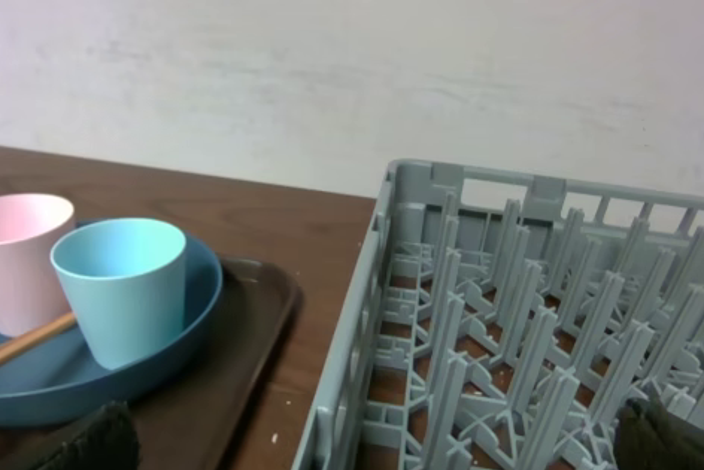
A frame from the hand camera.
Would a gripper nudging the pink cup straight to the image's vertical midline push it right or left? Answer in JSON.
=> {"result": "right"}
To set a sponge in the same half of the image as the pink cup, should the robot put it in the left or right half? Answer in JSON.
=> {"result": "left"}
